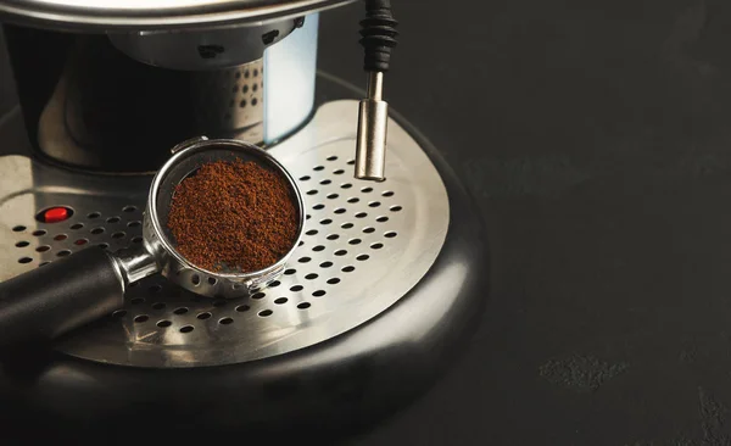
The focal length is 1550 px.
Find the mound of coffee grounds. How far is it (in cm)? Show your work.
Location: (233, 217)
Edges: (168, 216), (297, 218)
Apparent size = sqrt((297 - 168)**2 + (218 - 216)**2) = 129 px
Real size ~ 5.4 cm
Distance from the camera = focal length * real size / apparent size = 1550 * 5.4 / 129 = 64.9 cm
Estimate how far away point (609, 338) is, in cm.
70.4
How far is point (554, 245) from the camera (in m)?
0.762
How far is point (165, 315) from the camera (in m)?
0.640
